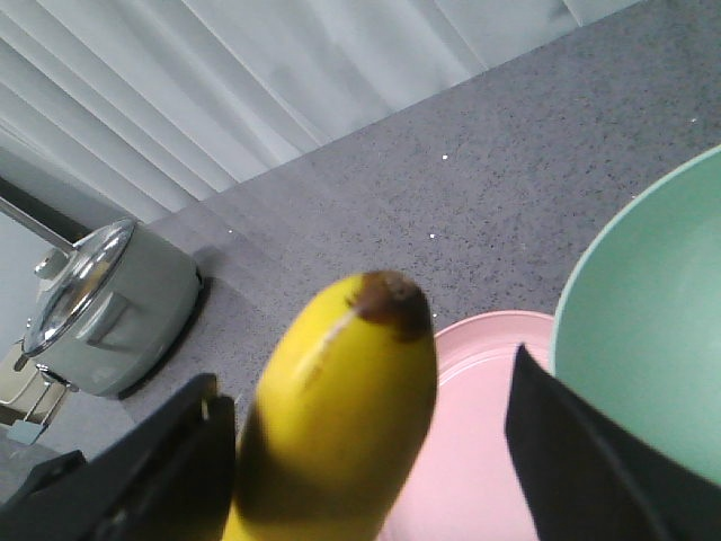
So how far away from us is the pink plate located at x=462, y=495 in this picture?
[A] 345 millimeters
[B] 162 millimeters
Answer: [A] 345 millimeters
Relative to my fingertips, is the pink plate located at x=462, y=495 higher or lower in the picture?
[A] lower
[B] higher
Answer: [A] lower
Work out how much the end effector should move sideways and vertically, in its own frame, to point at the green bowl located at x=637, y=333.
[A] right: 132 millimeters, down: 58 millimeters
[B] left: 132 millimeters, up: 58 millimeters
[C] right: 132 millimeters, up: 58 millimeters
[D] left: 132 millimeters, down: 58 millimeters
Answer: [A] right: 132 millimeters, down: 58 millimeters
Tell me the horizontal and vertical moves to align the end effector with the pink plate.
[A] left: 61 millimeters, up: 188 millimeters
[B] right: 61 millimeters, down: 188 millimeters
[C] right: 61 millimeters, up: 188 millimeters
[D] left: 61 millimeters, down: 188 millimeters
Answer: [B] right: 61 millimeters, down: 188 millimeters
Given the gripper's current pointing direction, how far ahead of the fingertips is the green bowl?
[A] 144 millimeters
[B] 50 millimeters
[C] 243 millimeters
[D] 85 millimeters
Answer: [A] 144 millimeters
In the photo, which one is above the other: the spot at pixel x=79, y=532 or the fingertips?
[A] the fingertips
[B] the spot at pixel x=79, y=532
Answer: [A] the fingertips
